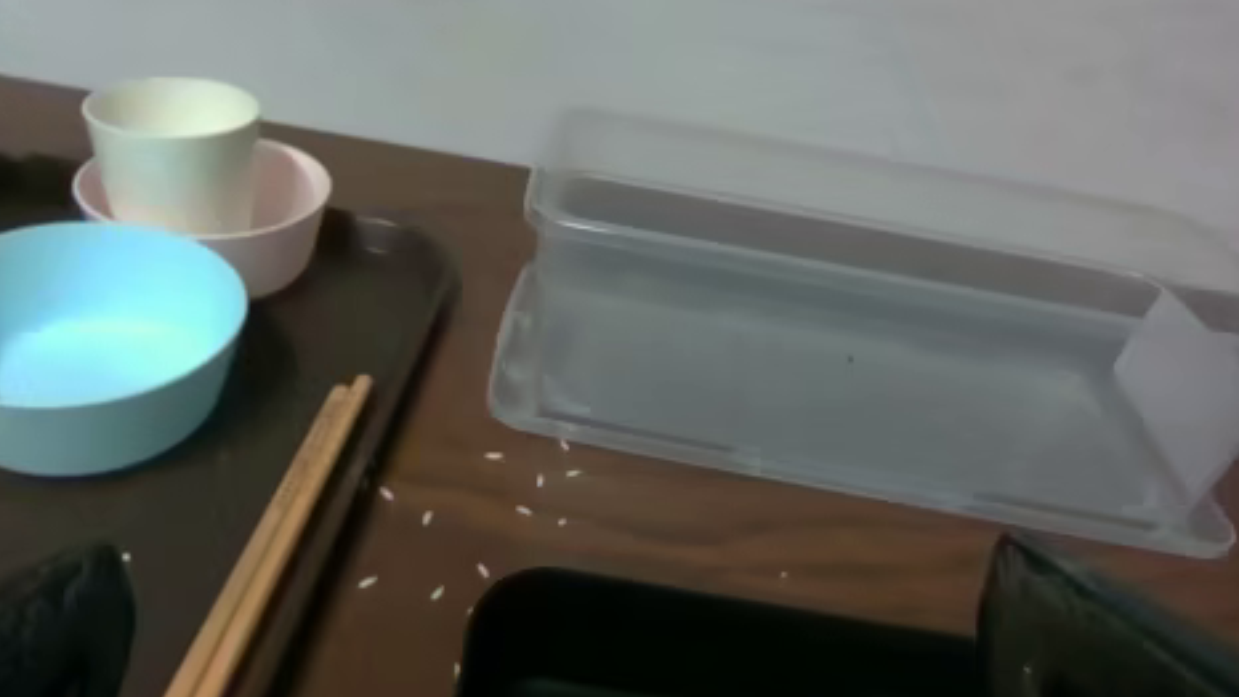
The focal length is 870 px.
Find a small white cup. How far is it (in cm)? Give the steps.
Pixel: (179, 168)
Edge pixels: (97, 155), (251, 155)
Span in the image = 251 − 97 = 154 px
Physical span ≈ 6.4 cm
Depth = focal length × physical span / span in the image = 870 × 6.4 / 154 = 36.2 cm
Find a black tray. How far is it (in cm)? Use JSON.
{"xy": [349, 323], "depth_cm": 41.8}
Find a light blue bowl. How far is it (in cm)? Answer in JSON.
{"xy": [65, 325], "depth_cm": 35.9}
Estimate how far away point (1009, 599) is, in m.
0.090
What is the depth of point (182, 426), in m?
0.323
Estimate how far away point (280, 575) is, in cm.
28.2
